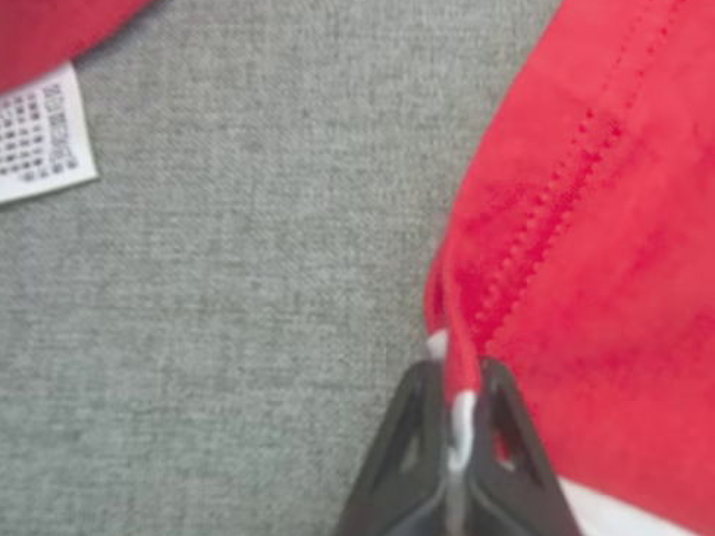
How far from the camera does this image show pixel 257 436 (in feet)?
0.327

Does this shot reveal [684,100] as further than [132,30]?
No

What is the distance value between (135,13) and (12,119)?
2.8 centimetres

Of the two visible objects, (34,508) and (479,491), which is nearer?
(479,491)

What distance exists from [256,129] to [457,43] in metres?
0.037

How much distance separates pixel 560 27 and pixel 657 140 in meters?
0.027

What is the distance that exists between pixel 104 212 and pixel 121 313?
18mm

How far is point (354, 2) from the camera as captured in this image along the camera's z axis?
0.436 ft

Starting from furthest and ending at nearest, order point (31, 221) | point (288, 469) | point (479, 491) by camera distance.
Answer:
point (31, 221) > point (288, 469) > point (479, 491)

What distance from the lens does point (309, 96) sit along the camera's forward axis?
12.4 cm

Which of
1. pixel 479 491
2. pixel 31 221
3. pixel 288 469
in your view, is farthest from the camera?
pixel 31 221

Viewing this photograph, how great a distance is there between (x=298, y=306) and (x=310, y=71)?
4.3 centimetres

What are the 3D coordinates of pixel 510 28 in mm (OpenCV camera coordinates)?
(27, -41, 127)

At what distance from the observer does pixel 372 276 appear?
4.26 inches

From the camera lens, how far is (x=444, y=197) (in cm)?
11.3

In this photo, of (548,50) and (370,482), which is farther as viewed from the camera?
(548,50)

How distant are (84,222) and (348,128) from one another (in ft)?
0.145

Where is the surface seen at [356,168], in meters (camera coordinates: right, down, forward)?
(0.000, -0.016, 0.117)

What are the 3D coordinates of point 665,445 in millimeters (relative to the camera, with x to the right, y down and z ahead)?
(41, 24, 91)

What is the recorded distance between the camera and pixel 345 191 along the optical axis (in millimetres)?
115

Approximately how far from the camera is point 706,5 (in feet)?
0.401

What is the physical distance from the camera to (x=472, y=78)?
12.3 cm

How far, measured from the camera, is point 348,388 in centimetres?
10.1
